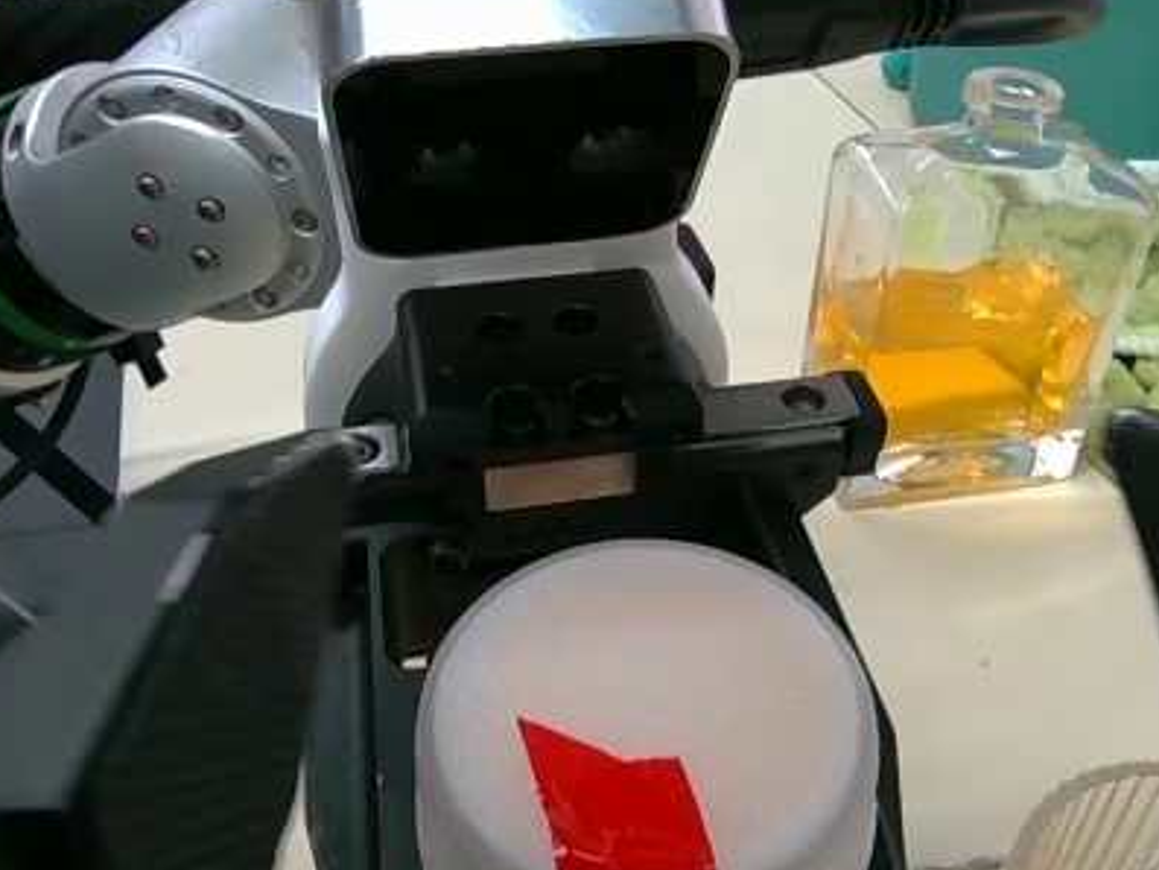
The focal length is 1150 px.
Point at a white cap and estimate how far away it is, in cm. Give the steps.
Position in the image: (643, 652)
Endpoints: (418, 797), (874, 797)
Apparent span = 874 − 418 = 456 px
Real span ≈ 3.7 cm
Depth = focal length × real span ÷ apparent span = 1150 × 3.7 ÷ 456 = 9.3 cm
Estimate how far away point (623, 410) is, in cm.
14.0
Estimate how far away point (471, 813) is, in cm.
8.9
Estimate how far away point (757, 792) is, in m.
0.089
